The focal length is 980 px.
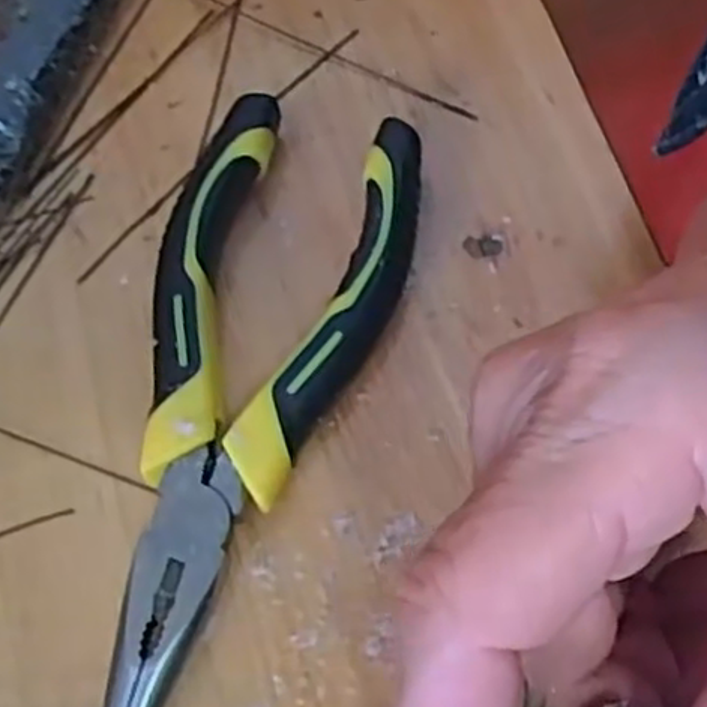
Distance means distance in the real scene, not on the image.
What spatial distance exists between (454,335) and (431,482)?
0.120 feet

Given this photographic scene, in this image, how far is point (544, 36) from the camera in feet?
0.86

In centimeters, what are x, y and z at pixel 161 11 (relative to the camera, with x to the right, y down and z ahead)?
(-5.2, -9.3, 26.9)

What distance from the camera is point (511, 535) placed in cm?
12.7

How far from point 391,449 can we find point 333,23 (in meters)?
0.12

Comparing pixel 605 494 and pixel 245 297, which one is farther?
pixel 245 297

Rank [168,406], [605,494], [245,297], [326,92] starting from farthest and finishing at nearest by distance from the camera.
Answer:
[326,92] → [245,297] → [168,406] → [605,494]

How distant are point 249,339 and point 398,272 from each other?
3.8cm

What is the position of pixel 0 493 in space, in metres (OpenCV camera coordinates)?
(-0.077, 0.031, 0.217)

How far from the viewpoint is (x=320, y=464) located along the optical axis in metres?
0.22

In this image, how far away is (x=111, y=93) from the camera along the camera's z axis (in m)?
0.26

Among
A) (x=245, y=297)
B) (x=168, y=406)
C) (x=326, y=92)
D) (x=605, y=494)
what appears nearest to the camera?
(x=605, y=494)

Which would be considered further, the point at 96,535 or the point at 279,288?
the point at 279,288

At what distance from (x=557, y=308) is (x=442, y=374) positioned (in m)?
0.03

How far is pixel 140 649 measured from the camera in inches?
7.55

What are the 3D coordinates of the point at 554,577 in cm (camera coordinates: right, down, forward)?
(2.6, 2.9, 12.6)

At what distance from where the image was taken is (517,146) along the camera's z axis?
0.822 ft

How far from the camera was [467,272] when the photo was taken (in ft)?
0.77

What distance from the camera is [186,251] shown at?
0.22 m

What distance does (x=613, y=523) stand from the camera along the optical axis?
0.417 ft

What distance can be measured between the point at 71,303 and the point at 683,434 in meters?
0.16

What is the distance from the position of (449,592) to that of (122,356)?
127 mm
